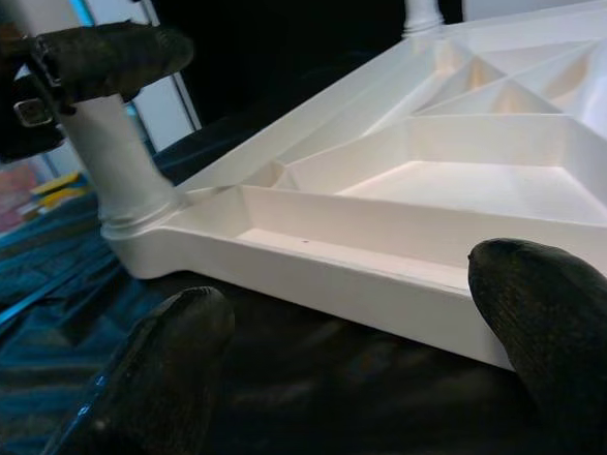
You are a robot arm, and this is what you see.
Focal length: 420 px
- Which has the larger distance to the camera, point [433, 354] or point [16, 400]? Tell me briefly.
- I think point [16, 400].
- Distance from camera: which is greater, point [584, 199] or point [471, 372]? Tell me briefly.
- Point [584, 199], by depth.
- Would you say point [186, 139] lies more than 200mm from where the camera is?
- Yep.
- Say the depth of point [239, 149]. Tell me briefly.
- I'd say 287mm.
- how far away is point [271, 355] from point [16, 400]
Tell me briefly.
- Somewhere around 134mm.
